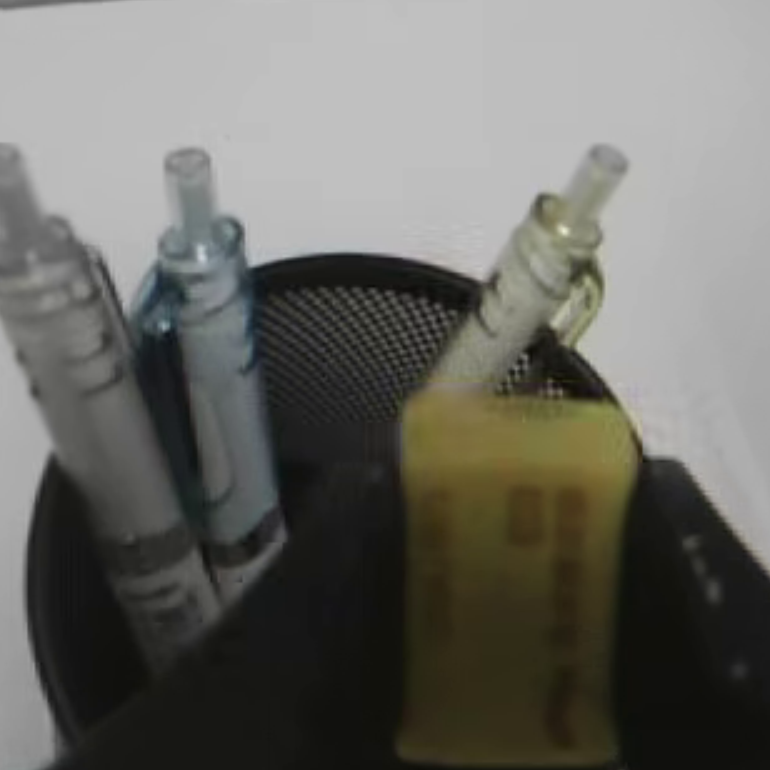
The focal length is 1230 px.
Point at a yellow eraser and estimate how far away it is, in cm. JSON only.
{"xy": [513, 576], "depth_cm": 10.6}
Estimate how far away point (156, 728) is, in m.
0.07
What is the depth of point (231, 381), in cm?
15.7
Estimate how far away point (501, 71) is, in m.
0.33
